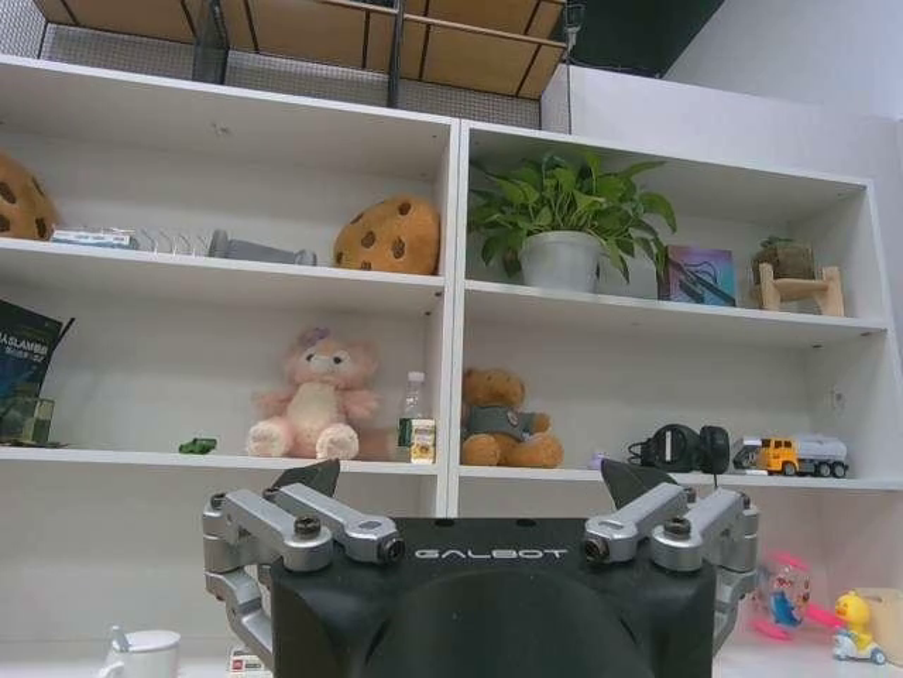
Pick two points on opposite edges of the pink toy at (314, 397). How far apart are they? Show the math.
Real span ≈ 19.3 cm
Edge pixels: (280, 390), (374, 410)
Span in pixels = √((374 − 280)² + (410 − 390)²) = 96 px
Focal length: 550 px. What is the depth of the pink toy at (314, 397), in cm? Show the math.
Depth = focal length × real span ÷ span in pixels = 550 × 19.3 ÷ 96 = 110.6 cm
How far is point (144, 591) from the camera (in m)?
1.055
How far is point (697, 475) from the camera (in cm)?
104.2
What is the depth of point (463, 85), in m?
1.442
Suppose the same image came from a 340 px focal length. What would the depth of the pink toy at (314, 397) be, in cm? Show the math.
Depth = focal length × real span ÷ span in pixels = 340 × 19.3 ÷ 96 = 68.4 cm
